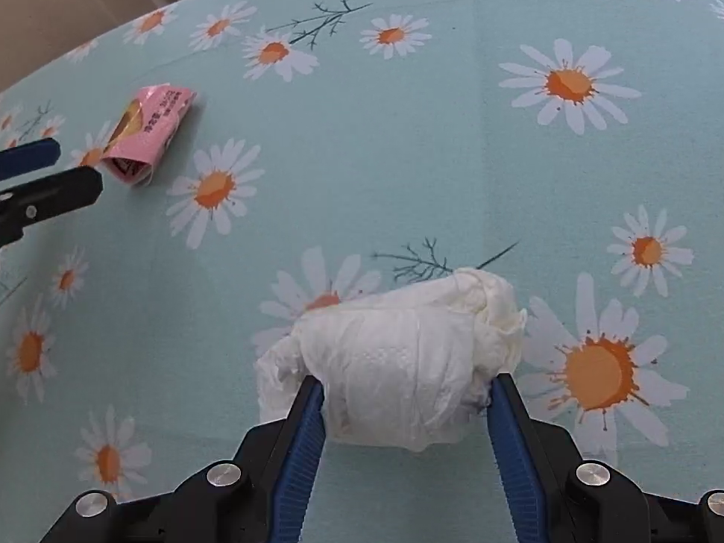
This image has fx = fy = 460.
1. Scanning the photo bottom row first and moving up, which gets encountered later, the pink wrapper or the white tissue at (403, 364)?
The pink wrapper
2. With scissors working up from the picture's bottom, which of the white tissue or the pink wrapper do they reach first?
The white tissue
3. Does the pink wrapper fall short of being as close to the camera as the white tissue?
Yes
4. Is it wrong to say that the pink wrapper sits left of the white tissue from the camera's point of view?
No
5. A person stands across from the camera looking straight at it. To that person, is the pink wrapper on the left or right side of the white tissue?
Right
